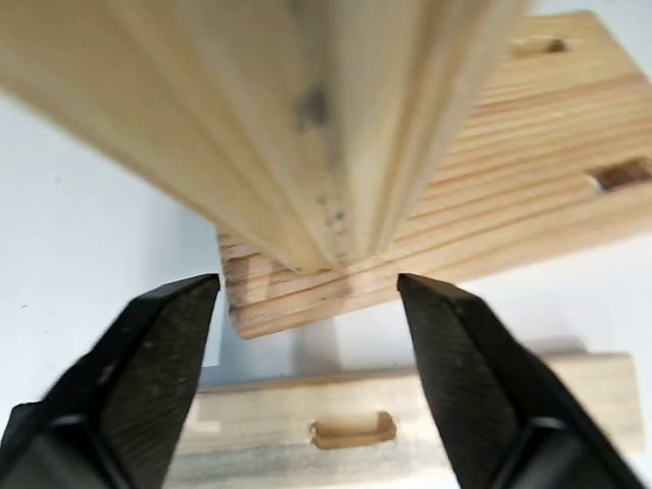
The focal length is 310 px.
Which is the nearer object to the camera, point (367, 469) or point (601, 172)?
point (367, 469)

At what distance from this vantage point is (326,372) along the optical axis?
0.14 metres

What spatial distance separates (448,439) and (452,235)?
90mm

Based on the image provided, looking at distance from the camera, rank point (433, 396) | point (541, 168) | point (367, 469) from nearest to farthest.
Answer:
point (433, 396) < point (367, 469) < point (541, 168)

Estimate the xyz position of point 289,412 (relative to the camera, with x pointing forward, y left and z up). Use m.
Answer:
(0.118, 0.012, -0.057)

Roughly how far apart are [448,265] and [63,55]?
0.13 m

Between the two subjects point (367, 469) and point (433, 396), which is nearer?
point (433, 396)

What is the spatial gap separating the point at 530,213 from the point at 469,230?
30 mm

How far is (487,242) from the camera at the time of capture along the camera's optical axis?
13.7cm

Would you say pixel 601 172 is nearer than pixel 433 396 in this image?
No

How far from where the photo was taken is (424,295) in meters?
0.09

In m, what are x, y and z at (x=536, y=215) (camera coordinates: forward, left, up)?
(0.141, -0.098, 0.022)

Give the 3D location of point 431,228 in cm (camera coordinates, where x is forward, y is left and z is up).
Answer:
(13.9, -5.0, 1.5)

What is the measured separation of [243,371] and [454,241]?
4.31 inches

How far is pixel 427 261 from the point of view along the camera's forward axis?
13.5 centimetres

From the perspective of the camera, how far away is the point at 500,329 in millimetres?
64

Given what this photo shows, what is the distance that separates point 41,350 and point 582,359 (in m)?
0.23

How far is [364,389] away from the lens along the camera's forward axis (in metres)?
0.12

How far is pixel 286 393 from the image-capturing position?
4.72 inches

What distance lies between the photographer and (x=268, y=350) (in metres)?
0.14

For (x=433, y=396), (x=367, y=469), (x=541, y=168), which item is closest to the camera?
(x=433, y=396)

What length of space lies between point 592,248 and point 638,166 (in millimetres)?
51

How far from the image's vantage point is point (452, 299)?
7.3 cm
